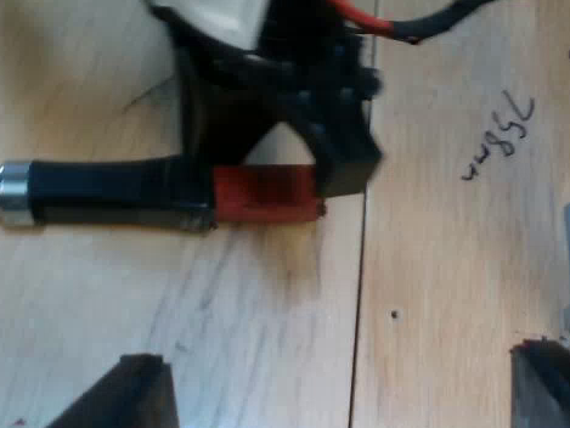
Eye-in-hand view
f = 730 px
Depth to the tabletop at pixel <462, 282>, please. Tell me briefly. Roughly 33.2 cm from the viewpoint.
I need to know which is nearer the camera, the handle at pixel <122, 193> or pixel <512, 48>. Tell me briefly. Pretty sure it's the handle at pixel <122, 193>.
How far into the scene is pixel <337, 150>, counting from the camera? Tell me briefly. Maybe 24.1 cm.
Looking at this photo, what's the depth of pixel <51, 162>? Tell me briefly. Maybe 31.2 cm.
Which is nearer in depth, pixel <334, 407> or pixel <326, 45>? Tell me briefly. Pixel <326, 45> is nearer.
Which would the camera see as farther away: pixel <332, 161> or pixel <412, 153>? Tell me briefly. Probably pixel <412, 153>.
